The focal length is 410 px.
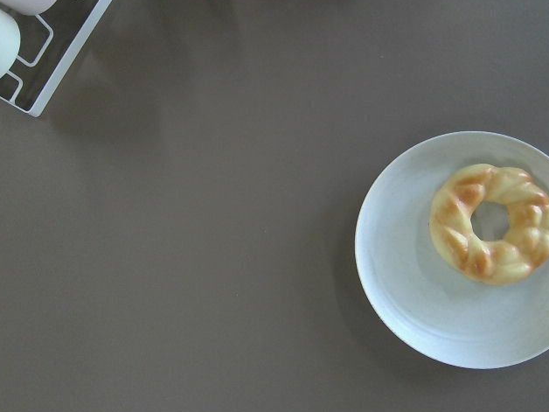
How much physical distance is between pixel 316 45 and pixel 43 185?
30.7 centimetres

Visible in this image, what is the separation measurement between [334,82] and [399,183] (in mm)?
117

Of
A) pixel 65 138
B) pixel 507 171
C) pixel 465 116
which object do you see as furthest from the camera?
pixel 65 138

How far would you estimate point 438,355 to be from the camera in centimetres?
34.8

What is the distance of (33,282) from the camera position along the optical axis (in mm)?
397

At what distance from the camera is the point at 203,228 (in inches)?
15.36

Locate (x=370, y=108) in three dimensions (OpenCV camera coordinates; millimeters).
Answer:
(92, -93, 392)

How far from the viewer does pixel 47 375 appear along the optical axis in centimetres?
38.5

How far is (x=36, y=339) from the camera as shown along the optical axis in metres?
0.39

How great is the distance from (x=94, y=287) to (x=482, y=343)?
35.9 centimetres

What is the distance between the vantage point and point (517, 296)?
0.36 metres

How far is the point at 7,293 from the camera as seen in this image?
397mm

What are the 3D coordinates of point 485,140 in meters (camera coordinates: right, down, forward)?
(0.188, -0.058, 0.363)

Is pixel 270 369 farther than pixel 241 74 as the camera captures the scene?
No

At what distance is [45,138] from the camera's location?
1.356 feet

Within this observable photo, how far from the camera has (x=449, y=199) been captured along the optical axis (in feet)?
1.16

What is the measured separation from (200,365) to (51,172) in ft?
0.79

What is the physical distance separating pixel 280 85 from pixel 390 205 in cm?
15.7

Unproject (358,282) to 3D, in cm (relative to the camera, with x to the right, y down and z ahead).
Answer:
(7.8, 7.1, 37.4)

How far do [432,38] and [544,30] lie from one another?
10.5 centimetres

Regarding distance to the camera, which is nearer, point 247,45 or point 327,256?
point 327,256

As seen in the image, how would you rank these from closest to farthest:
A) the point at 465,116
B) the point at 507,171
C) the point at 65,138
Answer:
the point at 507,171
the point at 465,116
the point at 65,138

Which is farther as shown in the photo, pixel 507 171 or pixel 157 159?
pixel 157 159
